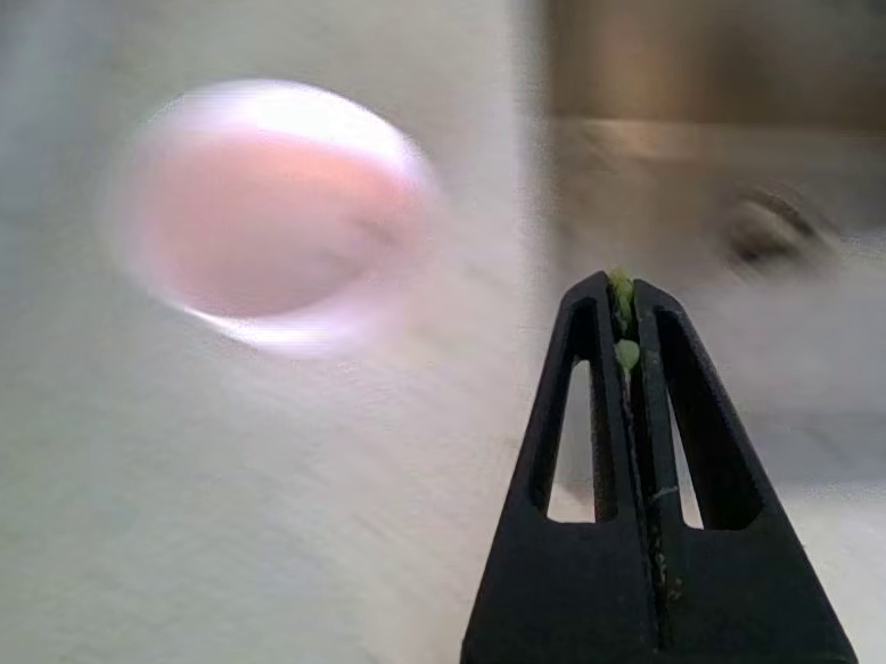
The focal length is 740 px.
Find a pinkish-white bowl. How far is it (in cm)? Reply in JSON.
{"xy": [270, 212], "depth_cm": 35.4}
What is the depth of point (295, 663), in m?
0.275
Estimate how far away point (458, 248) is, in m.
0.372
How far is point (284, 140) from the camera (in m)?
0.355
